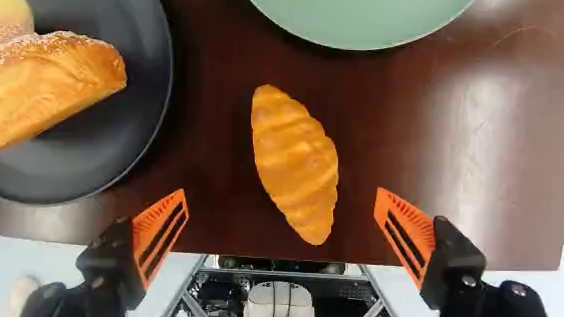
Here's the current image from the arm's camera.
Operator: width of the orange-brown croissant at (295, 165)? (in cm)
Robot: 6.7
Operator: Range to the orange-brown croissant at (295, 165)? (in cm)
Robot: 18.4
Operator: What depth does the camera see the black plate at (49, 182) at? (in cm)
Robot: 22.5
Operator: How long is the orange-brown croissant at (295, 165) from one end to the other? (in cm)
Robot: 12.2
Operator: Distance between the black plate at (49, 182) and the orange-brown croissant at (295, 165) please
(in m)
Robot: 0.238
